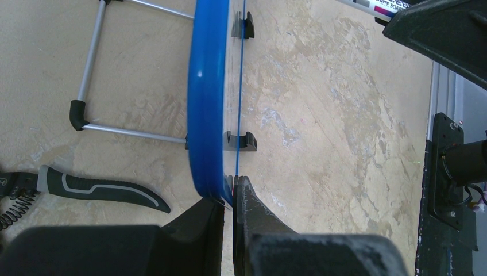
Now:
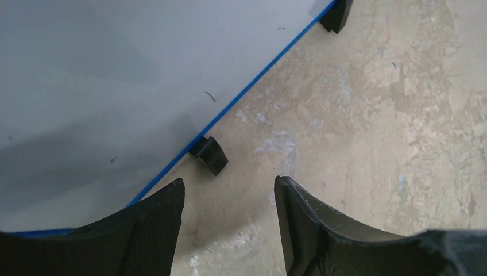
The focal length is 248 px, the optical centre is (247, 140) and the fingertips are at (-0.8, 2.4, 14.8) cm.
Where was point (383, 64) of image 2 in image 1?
[283, 37]
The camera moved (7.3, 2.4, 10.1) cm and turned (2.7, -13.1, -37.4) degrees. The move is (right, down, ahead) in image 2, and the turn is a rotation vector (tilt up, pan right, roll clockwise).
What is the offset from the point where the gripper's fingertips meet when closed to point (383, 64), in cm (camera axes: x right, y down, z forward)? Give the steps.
In image 1: (283, 37)
Lens distortion: small
Without the rotation = (283, 37) rotated by (-2.7, 13.1, 37.4) degrees = (396, 106)
Disparity in y = 106 - 64 = 42 px
Pixels from centre = 106 - 140 = -34 px
Depth = (focal length * move down - pixels from centre * move ahead) / disparity = (248 * 2.4 - (-34) * 10.1) / 42 = (595.2 - (-343.4)) / 42 = 938.6 / 42 = 22.3 cm
Right of the camera: about 12.4 cm
Down from the camera: about -6.9 cm
Offset = (right, down, depth) - fingertips = (12.4, -6.9, 22.3) - (-0.8, 2.4, 14.8) = (13.2, -9.3, 7.5) cm
Would closing now pinch that exact spot? no
